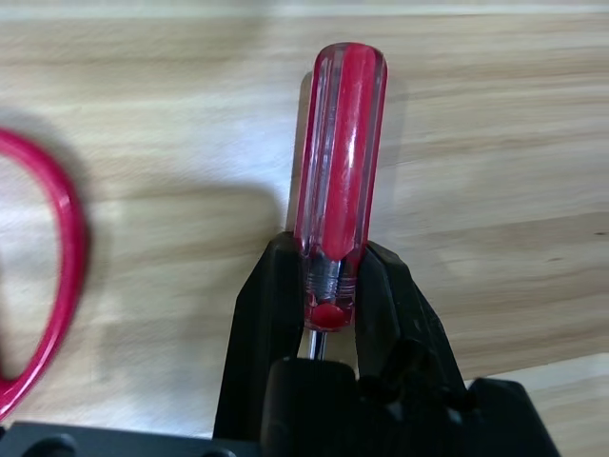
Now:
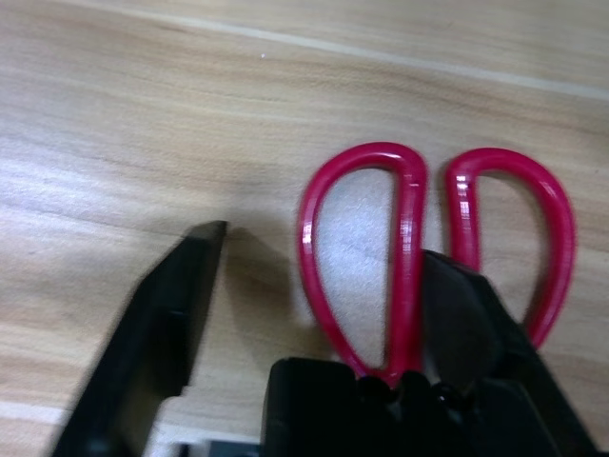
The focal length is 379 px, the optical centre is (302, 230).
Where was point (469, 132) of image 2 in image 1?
out of view
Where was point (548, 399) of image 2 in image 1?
on the gripper
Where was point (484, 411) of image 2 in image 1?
on the gripper
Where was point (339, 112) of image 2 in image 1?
out of view
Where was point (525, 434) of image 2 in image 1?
on the gripper
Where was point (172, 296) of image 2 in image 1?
on the gripper
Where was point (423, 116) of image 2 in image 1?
out of view
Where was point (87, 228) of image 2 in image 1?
out of view
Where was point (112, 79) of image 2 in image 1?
out of view
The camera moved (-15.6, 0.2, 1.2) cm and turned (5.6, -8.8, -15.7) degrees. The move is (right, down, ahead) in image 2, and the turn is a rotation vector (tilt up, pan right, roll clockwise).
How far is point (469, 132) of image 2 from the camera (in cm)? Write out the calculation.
Match in image 1: out of view, so can't triangulate
Depth by eye ≈ 11.9 cm
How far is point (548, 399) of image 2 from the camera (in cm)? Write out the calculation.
Match in image 1: it moves with the camera, so can't triangulate
Depth by eye ≈ 6.9 cm
